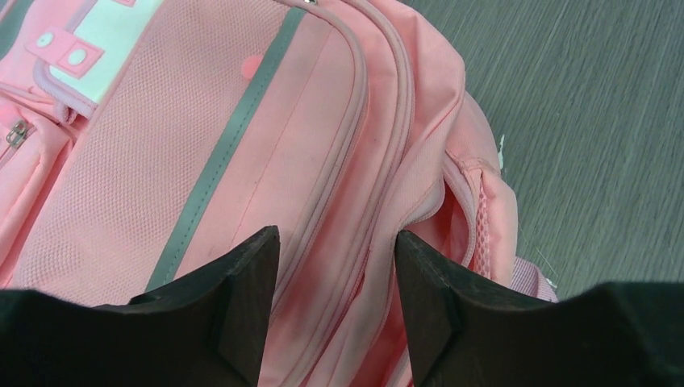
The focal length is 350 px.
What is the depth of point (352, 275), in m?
0.148
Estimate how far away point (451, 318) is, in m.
0.076
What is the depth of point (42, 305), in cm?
3.7
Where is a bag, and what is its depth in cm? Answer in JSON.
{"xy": [281, 113], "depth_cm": 17.8}
